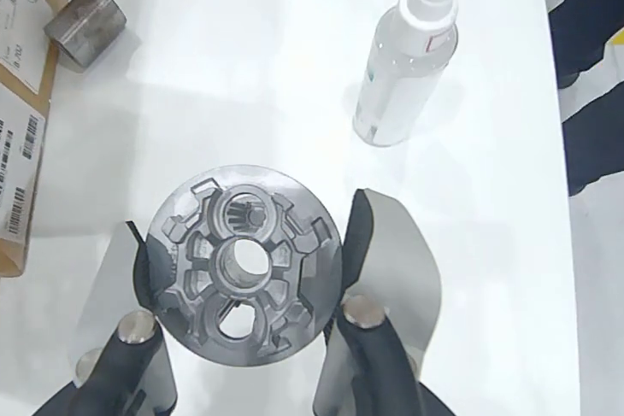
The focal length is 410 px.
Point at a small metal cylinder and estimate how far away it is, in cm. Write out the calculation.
Position in the image: (88, 22)
Edge pixels: (60, 53), (112, 0)
Apparent size = √((112 − 60)² + (53 − 0)²) = 74 px
Physical size ≈ 5.3 cm
Distance = focal length × physical size / apparent size = 410 × 5.3 / 74 = 29.4 cm
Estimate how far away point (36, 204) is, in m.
0.30
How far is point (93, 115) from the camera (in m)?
0.31
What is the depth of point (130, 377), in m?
0.08
